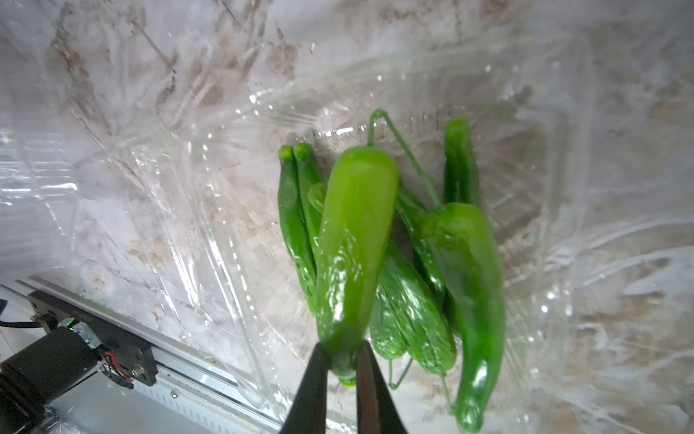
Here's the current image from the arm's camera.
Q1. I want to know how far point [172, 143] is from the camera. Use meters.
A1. Roughly 0.165 meters.

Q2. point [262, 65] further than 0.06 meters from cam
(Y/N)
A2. Y

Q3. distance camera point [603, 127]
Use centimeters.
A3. It's about 10.0 centimeters away.

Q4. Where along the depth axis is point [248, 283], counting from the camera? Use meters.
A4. Around 0.194 meters.

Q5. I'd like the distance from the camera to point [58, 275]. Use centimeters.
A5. Roughly 29.0 centimeters from the viewpoint.

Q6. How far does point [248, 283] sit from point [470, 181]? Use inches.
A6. Roughly 6.7 inches in a straight line.

